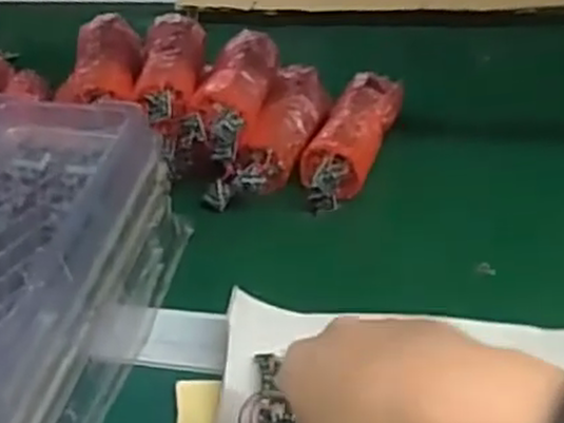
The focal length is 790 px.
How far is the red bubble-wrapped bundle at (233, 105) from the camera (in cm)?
55.2
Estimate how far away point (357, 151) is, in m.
0.533
